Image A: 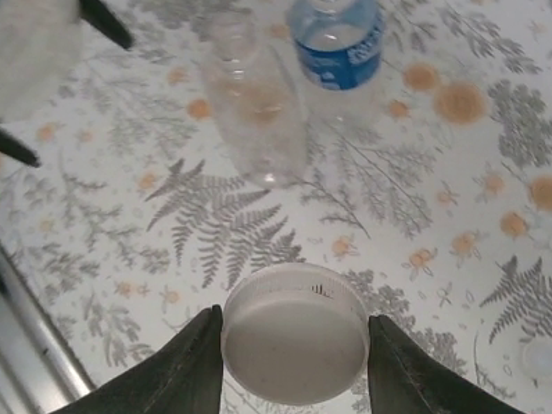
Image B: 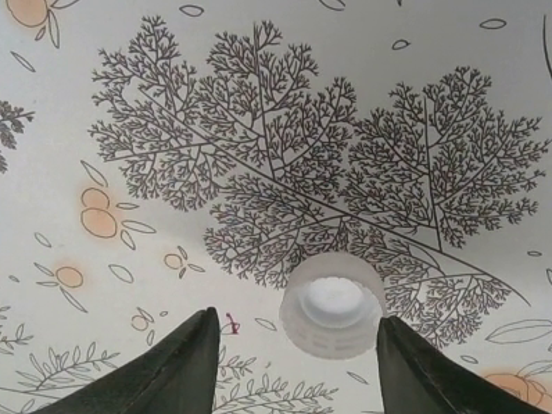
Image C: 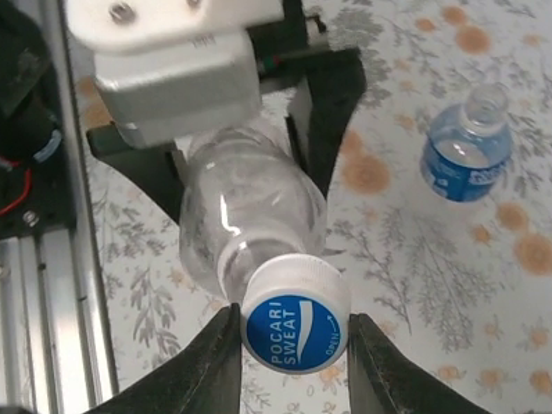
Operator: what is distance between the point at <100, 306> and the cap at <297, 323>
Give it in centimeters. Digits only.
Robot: 36.4
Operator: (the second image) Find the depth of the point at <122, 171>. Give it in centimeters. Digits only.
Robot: 15.7
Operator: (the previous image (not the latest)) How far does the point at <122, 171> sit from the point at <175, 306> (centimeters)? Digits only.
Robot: 4.7
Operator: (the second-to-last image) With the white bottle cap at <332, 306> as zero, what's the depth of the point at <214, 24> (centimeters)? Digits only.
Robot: -2.5
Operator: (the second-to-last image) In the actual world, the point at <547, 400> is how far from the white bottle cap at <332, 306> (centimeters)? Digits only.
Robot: 8.2
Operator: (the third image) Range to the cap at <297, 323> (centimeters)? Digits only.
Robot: 13.5
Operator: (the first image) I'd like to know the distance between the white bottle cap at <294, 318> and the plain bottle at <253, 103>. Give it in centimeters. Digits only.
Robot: 25.8
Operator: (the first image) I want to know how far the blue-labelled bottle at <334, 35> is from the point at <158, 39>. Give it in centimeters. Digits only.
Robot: 23.9
